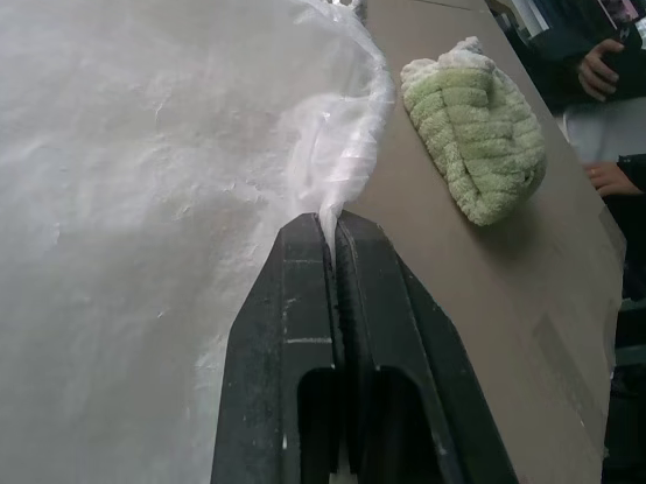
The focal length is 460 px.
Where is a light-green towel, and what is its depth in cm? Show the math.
Position in the image: (474, 119)
Edge pixels: (439, 56), (519, 203)
Apparent span = √((519 − 439)² + (203 − 56)²) = 167 px
Physical span ≈ 11.0 cm
Depth = focal length × physical span / apparent span = 460 × 11.0 / 167 = 30.3 cm
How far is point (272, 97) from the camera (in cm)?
12.3
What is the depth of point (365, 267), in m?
0.07
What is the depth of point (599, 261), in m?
0.47
